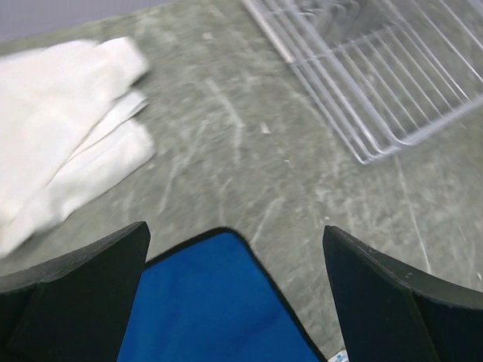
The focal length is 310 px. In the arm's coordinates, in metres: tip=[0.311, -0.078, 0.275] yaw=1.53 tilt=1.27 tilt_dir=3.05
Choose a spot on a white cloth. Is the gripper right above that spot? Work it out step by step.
White cloth: pixel (67, 140)
Spot straight below the gripper: (209, 286)
Offset right in the image ≈ -0.194 m
Offset up in the image ≈ 0.174 m
Image right, in the arm's axes = (cos(yaw), sin(yaw)) = (cos(1.53), sin(1.53)) = (0.041, 0.999)
Image up, in the arm's axes = (-sin(yaw), cos(yaw)) = (-0.999, 0.041)
Move = offset right * image right + offset up * image up = -0.194 * (0.041, 0.999) + 0.174 * (-0.999, 0.041) = (-0.182, -0.187) m
New position = tip + move = (0.311, -0.078) + (-0.182, -0.187) = (0.129, -0.265) m
Length of the move = sqrt((-0.182)^2 + (-0.187)^2) = 0.261 m
Lined up (within 0.02 m)? 0.261 >= 0.02, so no
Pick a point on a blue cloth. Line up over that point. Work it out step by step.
Blue cloth: pixel (211, 323)
Spot straight below the gripper: (209, 286)
Offset right in the image ≈ 0.005 m
Offset up in the image ≈ -0.043 m
Image right, in the arm's axes = (cos(yaw), sin(yaw)) = (cos(1.53), sin(1.53)) = (0.041, 0.999)
Image up, in the arm's axes = (-sin(yaw), cos(yaw)) = (-0.999, 0.041)
Move = offset right * image right + offset up * image up = 0.005 * (0.041, 0.999) + (-0.043) * (-0.999, 0.041) = (0.043, 0.003) m
New position = tip + move = (0.311, -0.078) + (0.043, 0.003) = (0.354, -0.075) m
Length of the move = sqrt(0.043^2 + 0.003^2) = 0.043 m
Already lined up (within 0.02 m)? 0.043 >= 0.02, so no
